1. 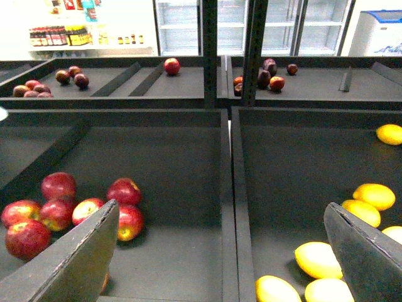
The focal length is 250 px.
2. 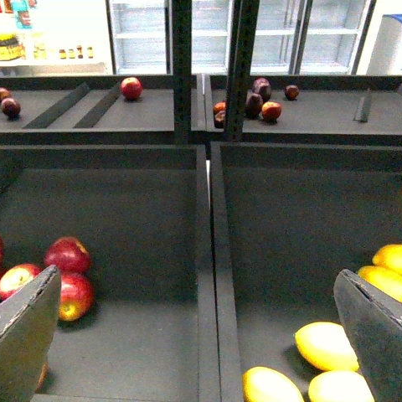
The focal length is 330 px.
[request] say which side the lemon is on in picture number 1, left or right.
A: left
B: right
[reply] B: right
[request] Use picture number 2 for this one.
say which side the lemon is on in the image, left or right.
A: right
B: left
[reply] A: right
